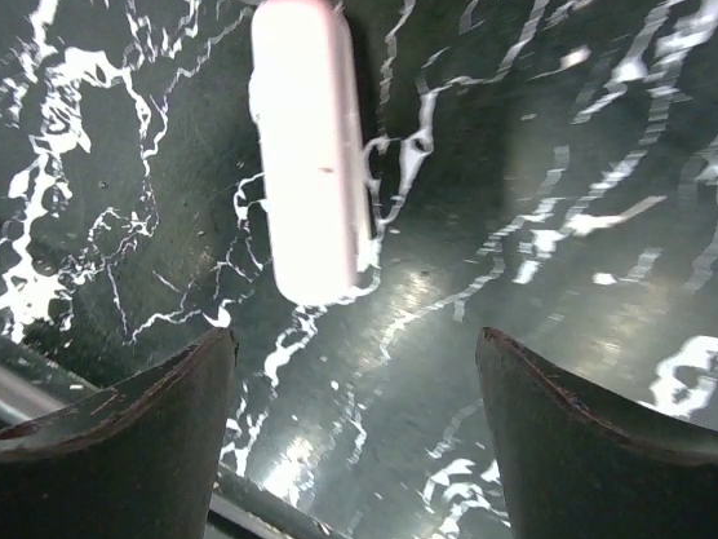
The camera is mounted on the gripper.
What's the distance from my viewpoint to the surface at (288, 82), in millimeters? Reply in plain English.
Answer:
In camera coordinates, the surface at (288, 82) has a depth of 165 mm.
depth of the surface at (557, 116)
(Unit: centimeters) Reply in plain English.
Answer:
The distance between the lens and the surface at (557, 116) is 19.8 cm.
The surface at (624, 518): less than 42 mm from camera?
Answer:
Nope.
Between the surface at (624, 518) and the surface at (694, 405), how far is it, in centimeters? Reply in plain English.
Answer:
The surface at (624, 518) lies at a distance from the surface at (694, 405) of about 20.2 cm.
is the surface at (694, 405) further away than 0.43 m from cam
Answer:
Nope.
